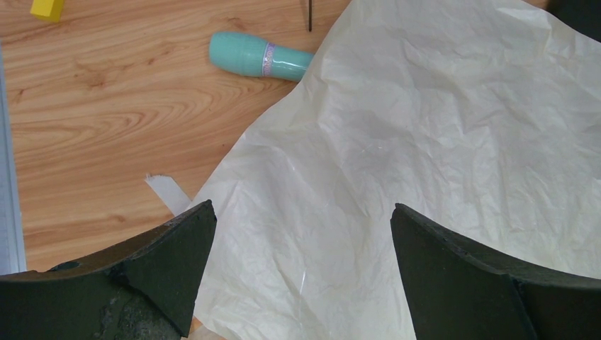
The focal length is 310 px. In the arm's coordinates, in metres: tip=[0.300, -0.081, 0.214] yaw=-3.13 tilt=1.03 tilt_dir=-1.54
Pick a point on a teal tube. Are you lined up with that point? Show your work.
Teal tube: pixel (243, 53)
Where the gripper would land if lowered straight down: (308, 211)
Offset right in the image ≈ -0.071 m
Offset up in the image ≈ 0.168 m
Image right, in the arm's axes = (cos(yaw), sin(yaw)) = (cos(-3.13), sin(-3.13)) = (-1.000, -0.012)
Image up, in the arm's axes = (-sin(yaw), cos(yaw)) = (0.012, -1.000)
Move = offset right × image right + offset up × image up = -0.071 × (-1.000, -0.012) + 0.168 × (0.012, -1.000) = (0.073, -0.167) m
Target = tip + move = (0.300, -0.081) + (0.073, -0.167) = (0.373, -0.248) m
Distance to move = √(0.073² + (-0.167)²) = 0.182 m
Lined up (within 0.02 m)? 0.182 ≥ 0.02, so no
